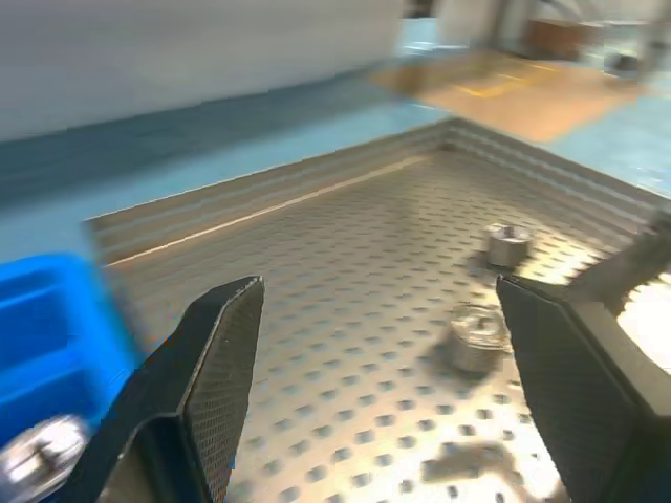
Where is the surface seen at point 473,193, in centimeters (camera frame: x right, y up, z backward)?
(13.4, 6.0, -40.8)

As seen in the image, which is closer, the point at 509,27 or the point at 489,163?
the point at 489,163

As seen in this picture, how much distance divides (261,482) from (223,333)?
14.8cm

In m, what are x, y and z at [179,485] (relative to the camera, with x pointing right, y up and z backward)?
(-0.024, -0.036, -0.063)

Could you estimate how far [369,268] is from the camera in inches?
12.24

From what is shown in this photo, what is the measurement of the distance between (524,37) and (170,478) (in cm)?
114.6

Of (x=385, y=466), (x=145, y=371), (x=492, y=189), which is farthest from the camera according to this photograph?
(x=492, y=189)

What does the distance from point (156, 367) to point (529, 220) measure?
1.212ft

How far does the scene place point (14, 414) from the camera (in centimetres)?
17.2

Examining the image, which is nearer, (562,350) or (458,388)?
(562,350)

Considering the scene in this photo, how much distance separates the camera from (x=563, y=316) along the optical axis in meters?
0.075

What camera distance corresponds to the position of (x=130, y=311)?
266 millimetres

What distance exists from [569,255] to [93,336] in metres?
0.334

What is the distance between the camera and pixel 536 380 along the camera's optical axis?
8.5cm

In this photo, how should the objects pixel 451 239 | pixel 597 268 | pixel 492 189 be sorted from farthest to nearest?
1. pixel 492 189
2. pixel 451 239
3. pixel 597 268

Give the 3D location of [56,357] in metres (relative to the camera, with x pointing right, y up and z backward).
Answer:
(-0.148, -0.055, -0.213)

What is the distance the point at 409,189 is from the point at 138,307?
264 mm

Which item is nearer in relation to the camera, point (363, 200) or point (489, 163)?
point (363, 200)

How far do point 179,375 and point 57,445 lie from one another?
0.489ft

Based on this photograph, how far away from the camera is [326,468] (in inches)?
7.73

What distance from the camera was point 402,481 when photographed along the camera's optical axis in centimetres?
19.2

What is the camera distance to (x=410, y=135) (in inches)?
17.80

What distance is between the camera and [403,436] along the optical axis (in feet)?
0.688
